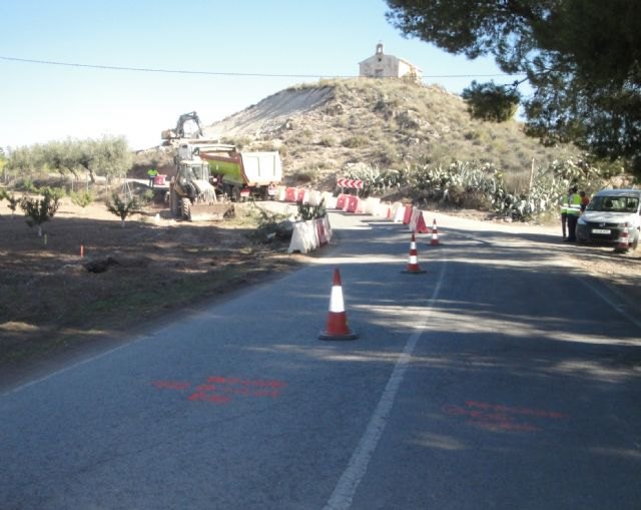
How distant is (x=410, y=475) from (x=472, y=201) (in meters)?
36.8

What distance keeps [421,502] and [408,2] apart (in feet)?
48.4

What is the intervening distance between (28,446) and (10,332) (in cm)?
545

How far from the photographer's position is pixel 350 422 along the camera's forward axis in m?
6.19

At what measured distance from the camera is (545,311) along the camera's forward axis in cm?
1222

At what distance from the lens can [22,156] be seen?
72562 millimetres

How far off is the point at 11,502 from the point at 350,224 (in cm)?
2797

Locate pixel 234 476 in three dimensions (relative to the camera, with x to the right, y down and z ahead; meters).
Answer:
(-0.56, 1.46, 4.98)

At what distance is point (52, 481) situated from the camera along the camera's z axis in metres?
4.90

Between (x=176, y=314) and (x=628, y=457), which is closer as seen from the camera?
(x=628, y=457)

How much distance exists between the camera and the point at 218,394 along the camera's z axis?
703 cm

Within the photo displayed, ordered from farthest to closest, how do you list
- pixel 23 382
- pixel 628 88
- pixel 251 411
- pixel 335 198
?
pixel 335 198 → pixel 628 88 → pixel 23 382 → pixel 251 411

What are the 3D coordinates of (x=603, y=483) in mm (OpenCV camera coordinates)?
(1871, 1510, 4996)

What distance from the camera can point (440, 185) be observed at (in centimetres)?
4319

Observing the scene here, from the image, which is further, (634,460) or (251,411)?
(251,411)

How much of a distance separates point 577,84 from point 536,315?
5.69 metres

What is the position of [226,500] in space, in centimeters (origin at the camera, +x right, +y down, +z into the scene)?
(-57, 149, 459)

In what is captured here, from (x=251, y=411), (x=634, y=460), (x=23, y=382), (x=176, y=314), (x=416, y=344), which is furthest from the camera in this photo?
(x=176, y=314)

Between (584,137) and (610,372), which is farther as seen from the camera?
(584,137)

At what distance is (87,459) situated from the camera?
530cm

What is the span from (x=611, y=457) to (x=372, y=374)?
2.83m

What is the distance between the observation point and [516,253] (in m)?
21.5

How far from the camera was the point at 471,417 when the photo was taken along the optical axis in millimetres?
6406
